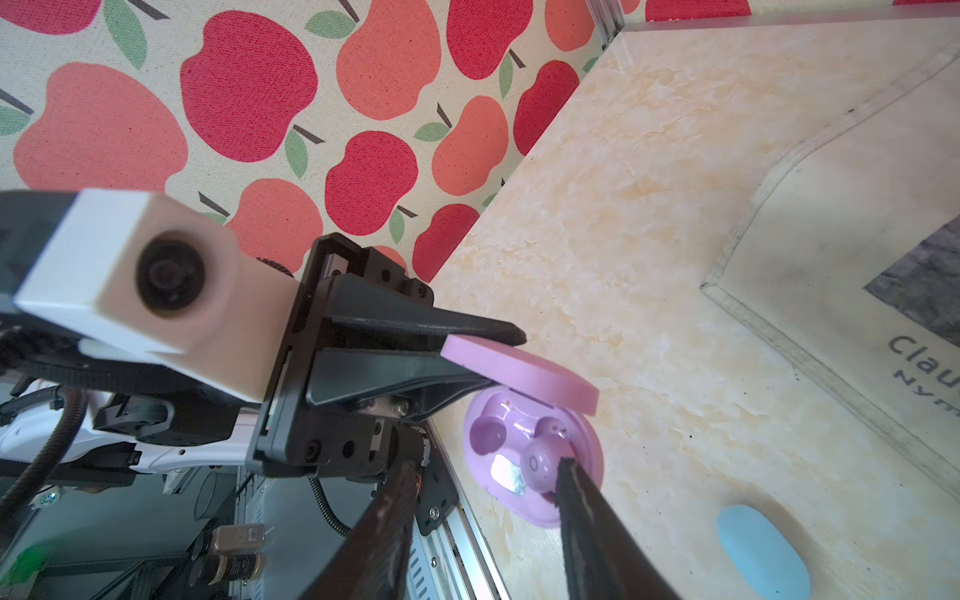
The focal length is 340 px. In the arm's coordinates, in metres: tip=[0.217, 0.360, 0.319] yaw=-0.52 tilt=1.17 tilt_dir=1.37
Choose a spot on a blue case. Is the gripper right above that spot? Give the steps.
Blue case: pixel (761, 551)
Where the gripper would land: (528, 489)
Gap right in the picture: about 0.045 m
Gap up in the picture: about -0.019 m
Picture right, in the arm's axes = (cos(yaw), sin(yaw)) = (cos(-0.52), sin(-0.52)) = (0.868, -0.497)
Picture up, in the arm's axes = (-sin(yaw), cos(yaw)) = (0.497, 0.868)
Move = gap right * picture right + gap up * picture up = 0.045 * (0.868, -0.497) + (-0.019) * (0.497, 0.868) = (0.030, -0.039) m
Target = tip + move = (0.217, 0.360) + (0.030, -0.039) = (0.247, 0.321) m
Distance to move = sqrt(0.030^2 + (-0.039)^2) = 0.049 m
Lined up (within 0.02 m)? 0.049 >= 0.02, so no
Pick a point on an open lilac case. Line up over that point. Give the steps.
Open lilac case: pixel (481, 456)
Where the gripper would land: (528, 489)
Gap right in the picture: about -0.020 m
Gap up in the picture: about 0.011 m
Picture right, in the arm's axes = (cos(yaw), sin(yaw)) = (cos(-0.52), sin(-0.52)) = (0.868, -0.497)
Picture up, in the arm's axes = (-sin(yaw), cos(yaw)) = (0.497, 0.868)
Move = gap right * picture right + gap up * picture up = -0.020 * (0.868, -0.497) + 0.011 * (0.497, 0.868) = (-0.012, 0.019) m
Target = tip + move = (0.217, 0.360) + (-0.012, 0.019) = (0.205, 0.379) m
Distance to move = sqrt((-0.012)^2 + 0.019^2) = 0.022 m
Already lined up (within 0.02 m)? 0.022 >= 0.02, so no
